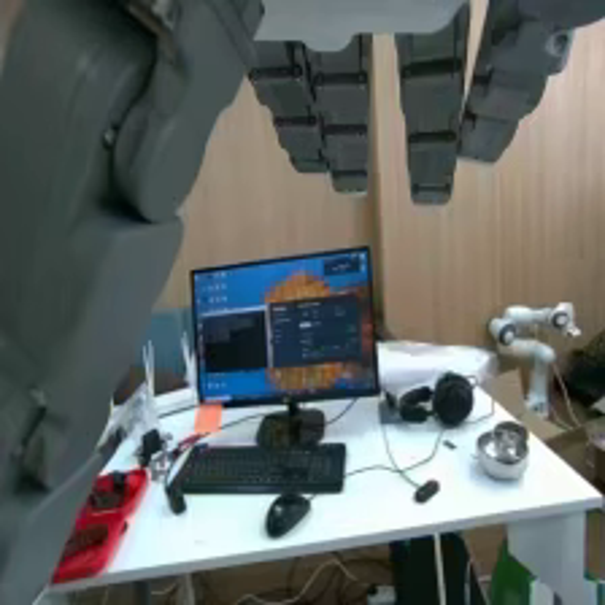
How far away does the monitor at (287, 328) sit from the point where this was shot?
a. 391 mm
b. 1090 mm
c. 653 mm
b
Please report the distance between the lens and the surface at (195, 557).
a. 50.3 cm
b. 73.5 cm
b
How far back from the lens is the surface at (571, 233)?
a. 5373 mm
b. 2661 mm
b
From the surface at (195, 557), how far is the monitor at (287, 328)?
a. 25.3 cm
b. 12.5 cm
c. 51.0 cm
c
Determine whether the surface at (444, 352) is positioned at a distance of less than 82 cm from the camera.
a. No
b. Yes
a
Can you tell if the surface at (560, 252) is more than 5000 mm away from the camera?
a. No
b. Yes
a
